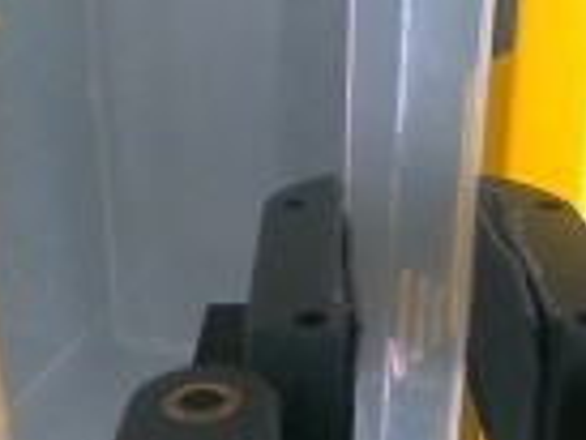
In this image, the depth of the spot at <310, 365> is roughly 76 mm.
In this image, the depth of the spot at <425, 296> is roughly 89 mm.
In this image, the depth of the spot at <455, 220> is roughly 87 mm.
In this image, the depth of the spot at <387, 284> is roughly 89 mm.
